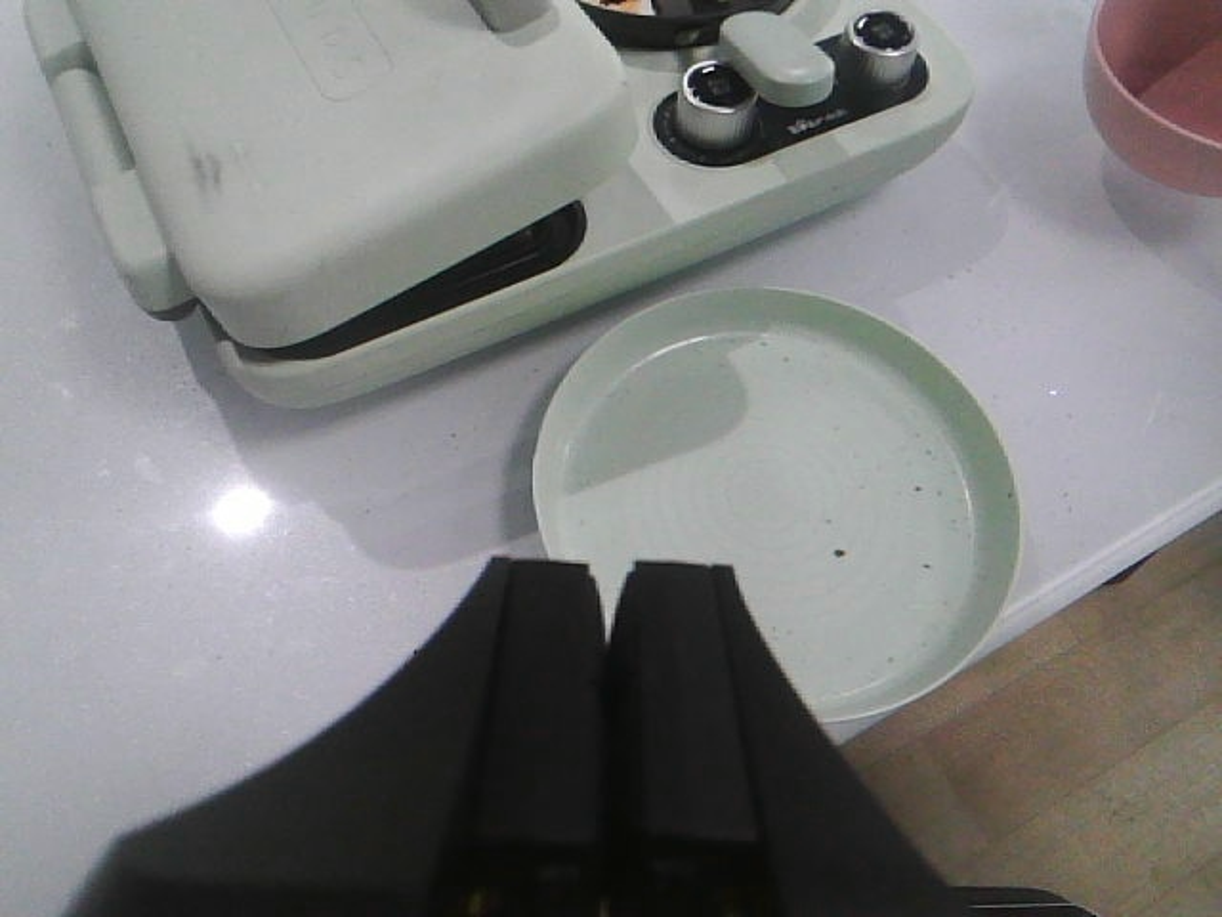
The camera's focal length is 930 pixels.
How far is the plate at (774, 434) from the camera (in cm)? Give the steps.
Actual span ≈ 18.4 cm
Opposite edges: (569, 370), (1003, 599)
Apparent span = sqrt((1003 - 569)^2 + (599 - 370)^2) = 491 px
Depth = focal length * actual span / apparent span = 930 * 18.4 / 491 = 34.9 cm
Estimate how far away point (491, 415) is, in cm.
39.0
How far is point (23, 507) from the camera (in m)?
0.362
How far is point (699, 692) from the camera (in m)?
0.088
